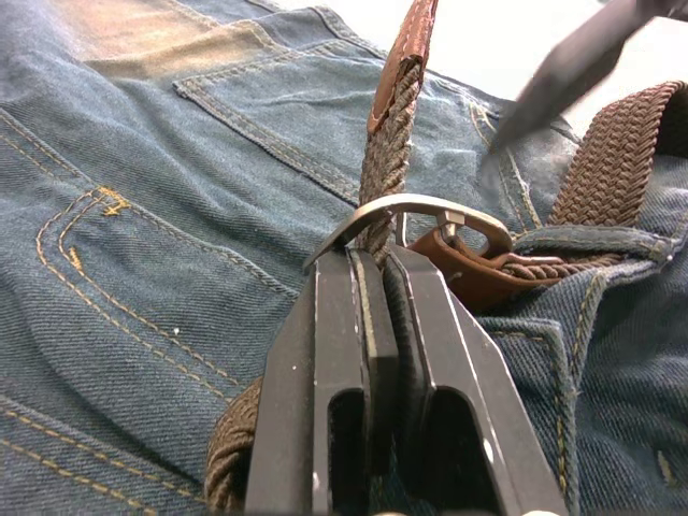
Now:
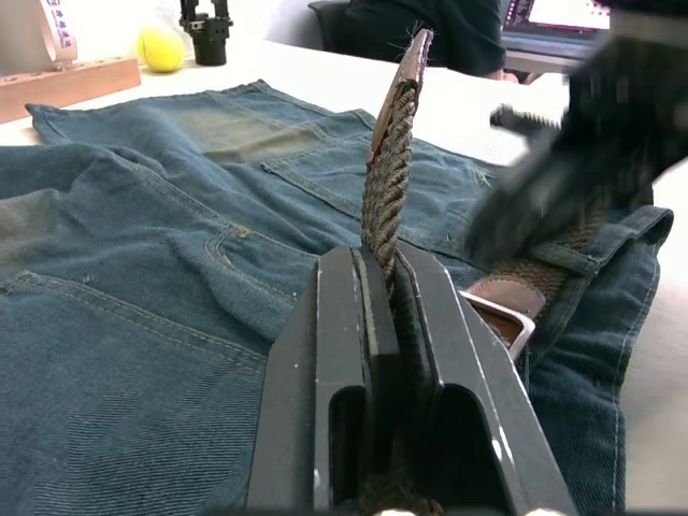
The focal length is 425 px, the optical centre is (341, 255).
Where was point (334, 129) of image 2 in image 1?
[285, 33]
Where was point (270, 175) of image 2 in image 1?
[184, 102]
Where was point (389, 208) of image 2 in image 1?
moved
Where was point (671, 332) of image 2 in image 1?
out of view
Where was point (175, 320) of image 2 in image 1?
out of view
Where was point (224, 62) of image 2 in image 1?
out of view
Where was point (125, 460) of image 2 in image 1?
out of view
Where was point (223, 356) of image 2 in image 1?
[25, 468]
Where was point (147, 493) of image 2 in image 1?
out of view
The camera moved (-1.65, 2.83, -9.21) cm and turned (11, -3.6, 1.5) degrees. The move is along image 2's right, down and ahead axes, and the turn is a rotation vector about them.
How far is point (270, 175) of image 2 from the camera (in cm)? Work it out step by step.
In image 1: (184, 102)
Lens distortion: small
With the camera's turn undone = (184, 102) rotated by (-11, 3.6, -1.5) degrees = (218, 195)
Disparity in x = 218 - 270 = -52 px
Pixels from centre = 218 - 341 = -123 px
Depth = (focal length * move right - pixels from centre * move ahead) / disparity = (425 * (-1.65) - (-123) * (-9.21)) / (-52) = (-701.25 - 1132.83) / (-52) = -1834.08 / (-52) = 35.3 cm
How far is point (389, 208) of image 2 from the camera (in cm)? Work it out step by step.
In image 1: it moved, so can't triangulate
Depth: about 8.6 cm
